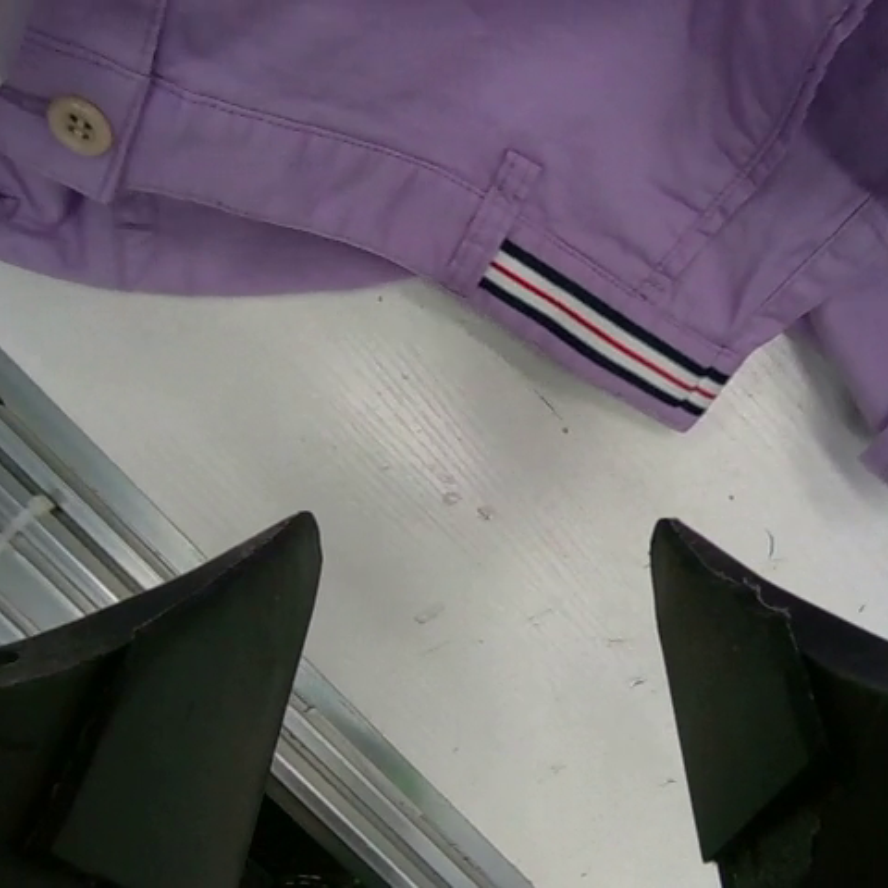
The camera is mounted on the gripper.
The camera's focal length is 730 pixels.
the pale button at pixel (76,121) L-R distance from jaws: 4.3 in to the left
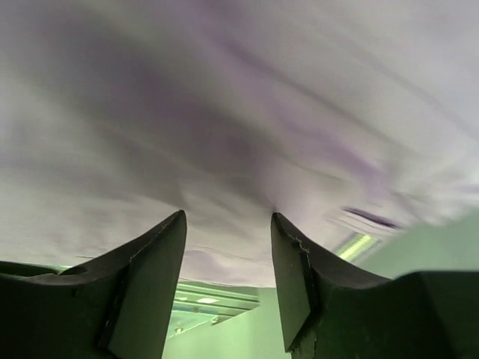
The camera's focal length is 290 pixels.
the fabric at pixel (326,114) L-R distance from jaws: 1.5 in to the right
